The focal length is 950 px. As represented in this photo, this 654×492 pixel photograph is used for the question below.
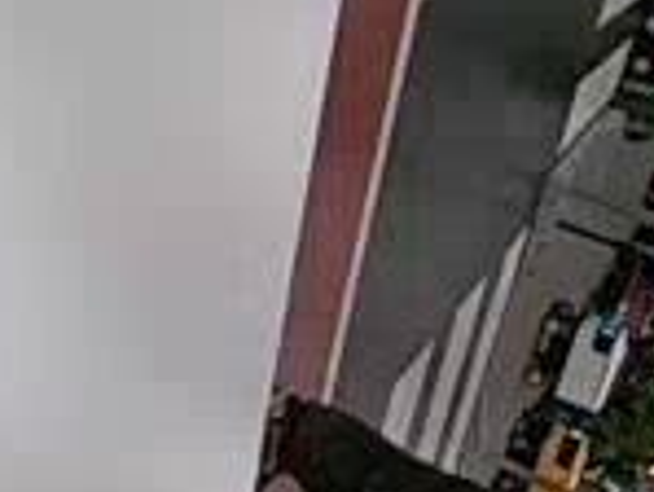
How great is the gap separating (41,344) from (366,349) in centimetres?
375.1

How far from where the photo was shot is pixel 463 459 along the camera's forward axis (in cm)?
702.5

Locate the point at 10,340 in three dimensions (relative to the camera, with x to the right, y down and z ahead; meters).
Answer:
(-0.144, 0.043, 0.424)

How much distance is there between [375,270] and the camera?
3893mm

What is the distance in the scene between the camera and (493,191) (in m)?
5.196

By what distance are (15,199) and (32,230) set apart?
0.022 metres

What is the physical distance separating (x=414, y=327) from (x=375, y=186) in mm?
1326

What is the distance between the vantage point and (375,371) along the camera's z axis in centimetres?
437.5

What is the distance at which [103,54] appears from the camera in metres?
0.406

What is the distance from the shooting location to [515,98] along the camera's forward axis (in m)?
4.922

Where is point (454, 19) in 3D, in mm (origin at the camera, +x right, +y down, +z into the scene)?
(485, -881, 3710)

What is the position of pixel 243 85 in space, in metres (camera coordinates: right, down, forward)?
(-0.048, -0.090, 0.529)

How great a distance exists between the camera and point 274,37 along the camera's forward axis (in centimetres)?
53.9

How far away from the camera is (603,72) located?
6801 millimetres

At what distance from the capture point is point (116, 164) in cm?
44.6
